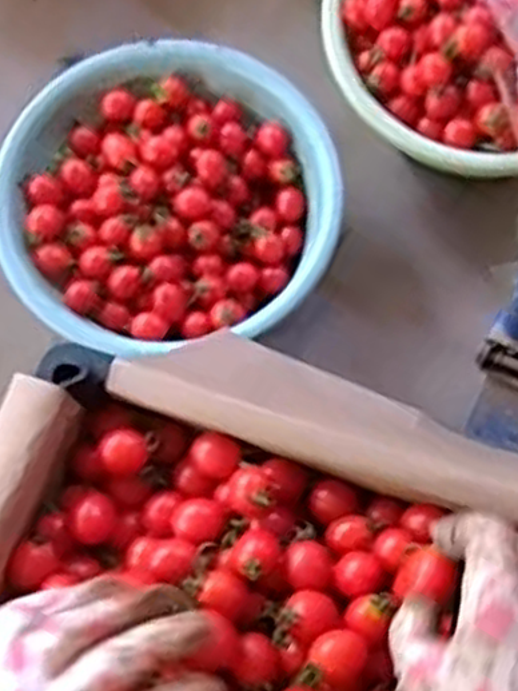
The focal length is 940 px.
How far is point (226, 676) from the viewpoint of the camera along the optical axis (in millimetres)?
457

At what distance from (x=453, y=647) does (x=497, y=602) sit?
0.086 ft

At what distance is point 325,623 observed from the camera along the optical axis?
1.493 feet

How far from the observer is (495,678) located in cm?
34.4

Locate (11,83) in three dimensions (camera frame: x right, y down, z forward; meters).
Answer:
(-0.216, -0.228, 0.893)

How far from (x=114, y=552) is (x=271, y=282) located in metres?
0.313

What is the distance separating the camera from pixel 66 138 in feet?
2.561

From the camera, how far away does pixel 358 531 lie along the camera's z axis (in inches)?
19.13

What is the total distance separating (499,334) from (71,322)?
32.5 cm

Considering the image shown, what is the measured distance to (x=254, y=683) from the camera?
455mm

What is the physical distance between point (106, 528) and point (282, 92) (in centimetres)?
39.7

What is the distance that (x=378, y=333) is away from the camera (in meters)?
0.803

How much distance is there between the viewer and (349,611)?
1.500 ft

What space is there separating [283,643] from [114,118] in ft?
1.573

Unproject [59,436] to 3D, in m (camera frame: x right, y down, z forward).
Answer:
(-0.104, 0.049, 0.507)

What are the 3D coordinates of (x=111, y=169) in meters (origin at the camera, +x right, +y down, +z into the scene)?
(-0.113, -0.135, 0.771)

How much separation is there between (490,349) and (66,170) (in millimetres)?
358

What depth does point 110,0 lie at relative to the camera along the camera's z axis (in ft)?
3.013
